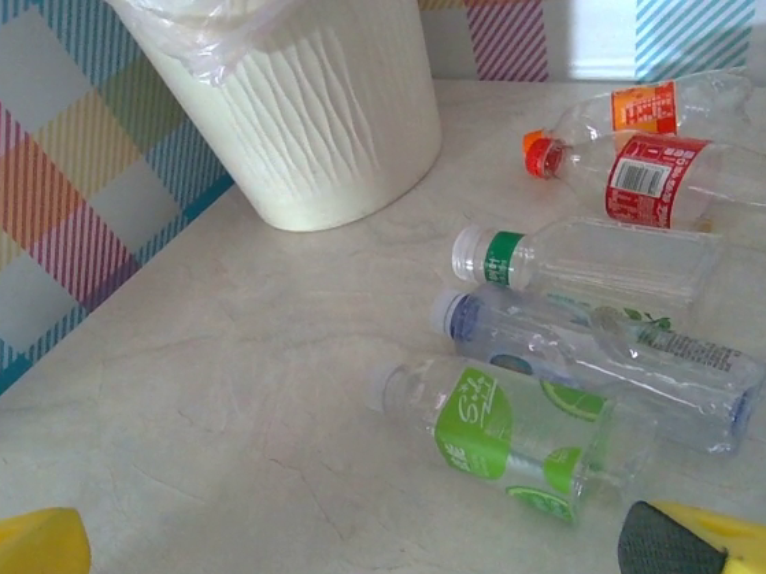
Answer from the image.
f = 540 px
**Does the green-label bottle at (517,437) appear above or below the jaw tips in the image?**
above

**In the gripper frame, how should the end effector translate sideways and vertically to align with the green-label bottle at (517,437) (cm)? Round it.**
right by 8 cm / down by 9 cm

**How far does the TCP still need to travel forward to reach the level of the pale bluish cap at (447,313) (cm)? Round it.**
25 cm

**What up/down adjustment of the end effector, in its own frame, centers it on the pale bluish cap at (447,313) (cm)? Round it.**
down by 7 cm

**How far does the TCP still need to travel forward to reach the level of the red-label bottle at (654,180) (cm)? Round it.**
28 cm

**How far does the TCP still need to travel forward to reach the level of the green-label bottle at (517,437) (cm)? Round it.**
14 cm

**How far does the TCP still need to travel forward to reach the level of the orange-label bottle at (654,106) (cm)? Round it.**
36 cm

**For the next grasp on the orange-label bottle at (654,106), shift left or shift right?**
right

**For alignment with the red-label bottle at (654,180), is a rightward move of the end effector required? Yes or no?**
yes

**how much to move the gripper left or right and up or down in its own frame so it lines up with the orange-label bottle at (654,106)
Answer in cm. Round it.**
right by 22 cm / up by 5 cm

